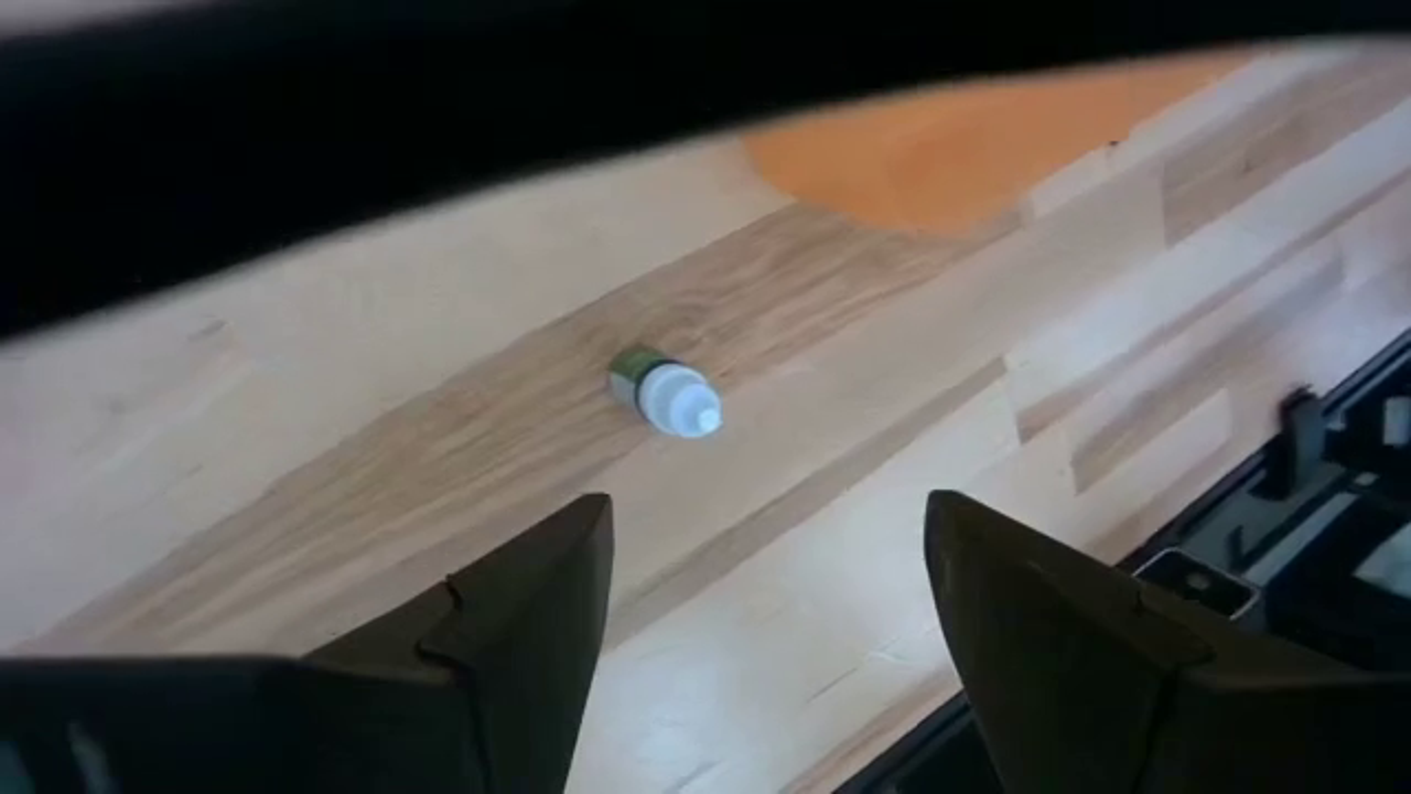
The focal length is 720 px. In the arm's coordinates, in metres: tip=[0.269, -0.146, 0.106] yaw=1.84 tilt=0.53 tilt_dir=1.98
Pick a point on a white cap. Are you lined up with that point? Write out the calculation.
White cap: at (677, 400)
Where the gripper would land: (548, 377)
Offset right in the image ~ 0.022 m
Offset up in the image ~ 0.000 m
Image right, in the arm's axes = (cos(yaw), sin(yaw)) = (cos(1.84), sin(1.84)) = (-0.266, 0.964)
Image up, in the arm's axes = (-sin(yaw), cos(yaw)) = (-0.964, -0.266)
Move = offset right * image right + offset up * image up = 0.022 * (-0.266, 0.964) + 0.000 * (-0.964, -0.266) = (-0.006, 0.021) m
Goal = tip + move = (0.269, -0.146) + (-0.006, 0.021) = (0.263, -0.125) m
Distance to move = sqrt((-0.006)**2 + 0.021**2) = 0.022 m
Lined up (within 0.02 m)? 0.022 >= 0.02, so no
